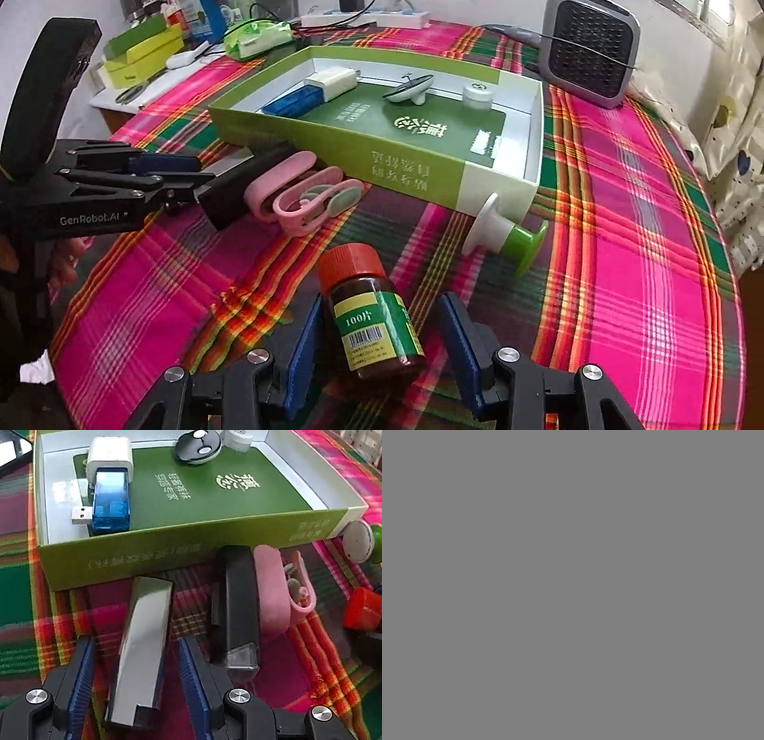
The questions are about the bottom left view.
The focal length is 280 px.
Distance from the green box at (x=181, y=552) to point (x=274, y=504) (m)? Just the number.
0.113
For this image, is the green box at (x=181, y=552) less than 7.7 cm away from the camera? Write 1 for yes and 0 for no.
0
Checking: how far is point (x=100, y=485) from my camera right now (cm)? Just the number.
15.9
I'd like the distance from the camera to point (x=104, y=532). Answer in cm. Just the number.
15.3
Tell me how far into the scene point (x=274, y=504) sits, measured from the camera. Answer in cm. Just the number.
21.4
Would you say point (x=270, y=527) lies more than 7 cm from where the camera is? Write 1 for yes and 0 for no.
1
